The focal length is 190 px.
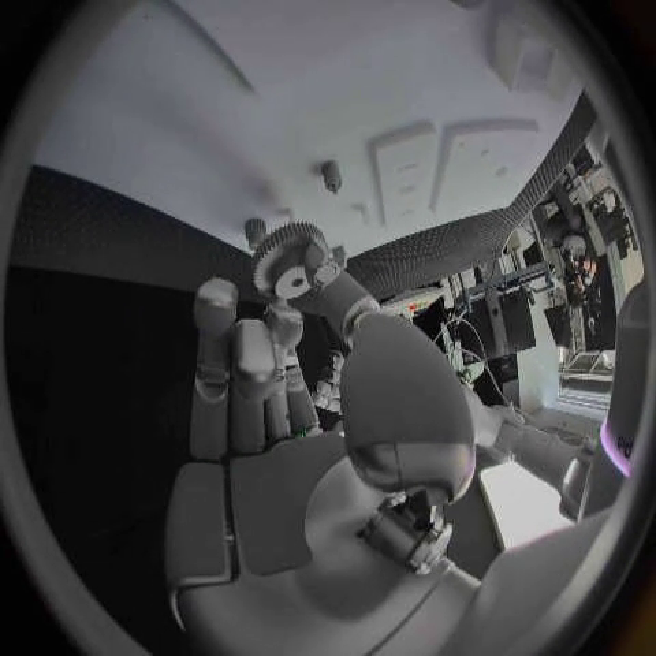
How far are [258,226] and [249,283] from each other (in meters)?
0.15

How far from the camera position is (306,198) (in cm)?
15.2

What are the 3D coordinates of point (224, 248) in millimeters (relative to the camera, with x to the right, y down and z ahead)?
(-112, -73, 187)

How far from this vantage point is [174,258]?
0.17 metres

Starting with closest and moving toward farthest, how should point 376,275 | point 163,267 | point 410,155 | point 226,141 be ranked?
point 226,141 → point 410,155 → point 163,267 → point 376,275

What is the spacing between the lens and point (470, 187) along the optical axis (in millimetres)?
148

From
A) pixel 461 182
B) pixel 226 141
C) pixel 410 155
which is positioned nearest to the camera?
pixel 226 141

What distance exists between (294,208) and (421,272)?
0.40 metres

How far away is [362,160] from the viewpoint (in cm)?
12.1

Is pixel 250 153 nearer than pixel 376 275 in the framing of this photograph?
Yes

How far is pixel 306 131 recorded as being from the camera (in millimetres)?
93

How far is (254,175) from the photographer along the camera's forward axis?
0.12 meters

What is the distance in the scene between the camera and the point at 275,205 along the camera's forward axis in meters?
0.15

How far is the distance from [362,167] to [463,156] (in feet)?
0.32

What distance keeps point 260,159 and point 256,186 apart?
23mm

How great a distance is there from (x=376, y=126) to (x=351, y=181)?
1.93 inches

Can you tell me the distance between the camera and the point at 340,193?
153mm

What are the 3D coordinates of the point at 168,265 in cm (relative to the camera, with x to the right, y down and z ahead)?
(-18.8, -6.0, 17.3)

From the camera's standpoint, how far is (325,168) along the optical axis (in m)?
0.12

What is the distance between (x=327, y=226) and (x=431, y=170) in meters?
0.12

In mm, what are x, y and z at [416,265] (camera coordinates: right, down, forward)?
(218, -116, 390)

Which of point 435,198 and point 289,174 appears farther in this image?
point 435,198
